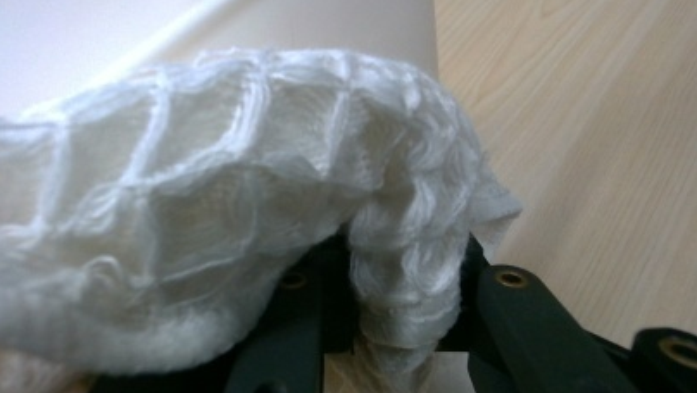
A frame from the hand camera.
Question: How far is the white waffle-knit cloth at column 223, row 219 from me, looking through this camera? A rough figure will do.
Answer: 0.05 meters

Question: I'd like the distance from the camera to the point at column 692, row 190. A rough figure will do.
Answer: 0.17 meters

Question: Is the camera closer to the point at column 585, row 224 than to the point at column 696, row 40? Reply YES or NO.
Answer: YES

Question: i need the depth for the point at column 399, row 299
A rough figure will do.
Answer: 0.07 meters

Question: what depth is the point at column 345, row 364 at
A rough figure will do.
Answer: 0.08 meters

